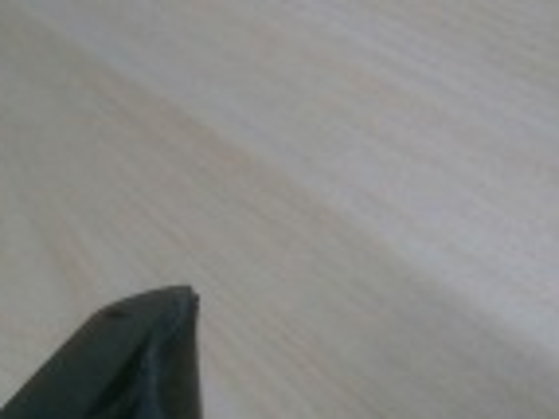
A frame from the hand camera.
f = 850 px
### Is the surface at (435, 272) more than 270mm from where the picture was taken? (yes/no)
no

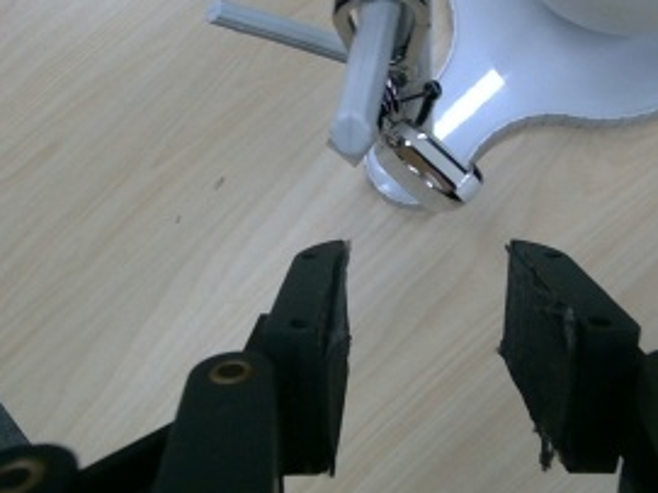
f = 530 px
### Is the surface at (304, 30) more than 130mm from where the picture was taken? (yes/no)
yes

